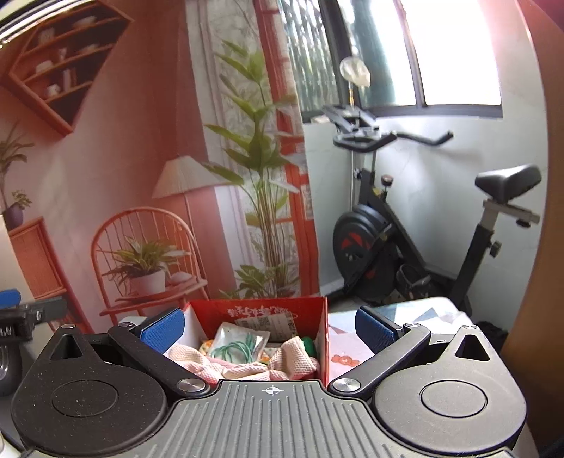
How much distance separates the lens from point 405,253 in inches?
39.59

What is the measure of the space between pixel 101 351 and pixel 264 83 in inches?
40.35

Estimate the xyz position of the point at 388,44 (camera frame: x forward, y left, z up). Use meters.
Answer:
(1.087, -0.695, 1.179)

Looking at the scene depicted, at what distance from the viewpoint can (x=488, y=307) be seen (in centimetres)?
82.0

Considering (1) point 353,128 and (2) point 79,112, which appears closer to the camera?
(2) point 79,112

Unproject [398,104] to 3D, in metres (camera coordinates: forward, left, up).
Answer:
(1.216, -0.733, 0.805)

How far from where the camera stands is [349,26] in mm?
1256

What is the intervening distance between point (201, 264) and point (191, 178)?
33.1cm

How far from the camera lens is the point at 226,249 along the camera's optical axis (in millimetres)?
1015

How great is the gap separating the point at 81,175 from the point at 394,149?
140.0 centimetres

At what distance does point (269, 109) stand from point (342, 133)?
13.13 inches

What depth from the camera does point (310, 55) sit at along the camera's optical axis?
4.709 ft

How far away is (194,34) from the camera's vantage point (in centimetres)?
70.0

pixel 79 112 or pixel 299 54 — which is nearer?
pixel 79 112

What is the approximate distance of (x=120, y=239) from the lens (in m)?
0.84

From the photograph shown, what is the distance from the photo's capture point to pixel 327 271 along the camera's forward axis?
5.296ft

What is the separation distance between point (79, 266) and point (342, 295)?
1330 mm

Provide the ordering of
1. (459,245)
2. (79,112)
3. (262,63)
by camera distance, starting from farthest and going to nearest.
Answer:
1. (459,245)
2. (262,63)
3. (79,112)

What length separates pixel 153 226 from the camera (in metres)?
0.88

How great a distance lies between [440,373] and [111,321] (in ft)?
3.69

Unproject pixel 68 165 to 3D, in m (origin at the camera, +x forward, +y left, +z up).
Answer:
(0.685, 0.688, 0.278)

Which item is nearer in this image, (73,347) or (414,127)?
(73,347)

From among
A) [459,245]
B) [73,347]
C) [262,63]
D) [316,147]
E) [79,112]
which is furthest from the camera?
[316,147]
